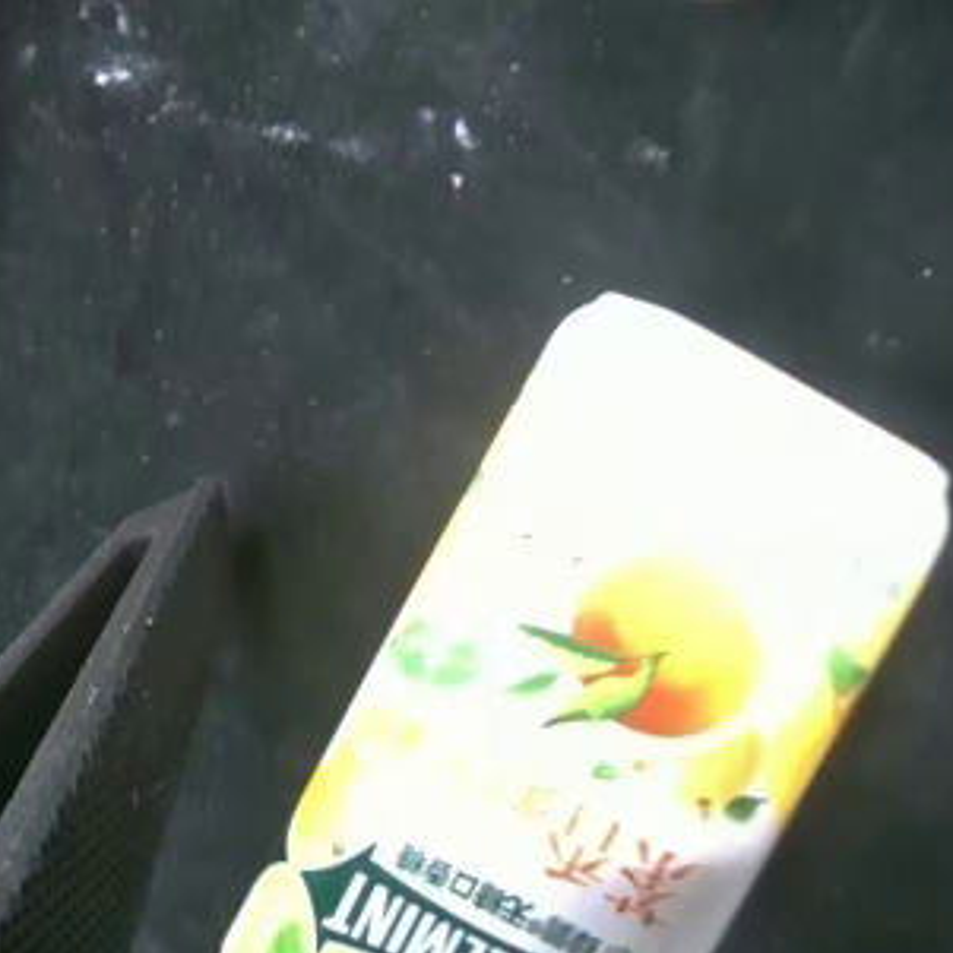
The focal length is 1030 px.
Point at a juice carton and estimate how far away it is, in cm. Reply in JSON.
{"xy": [580, 729], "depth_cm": 9.2}
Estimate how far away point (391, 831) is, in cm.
9.3
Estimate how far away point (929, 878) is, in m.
0.132
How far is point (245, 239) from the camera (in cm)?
12.7
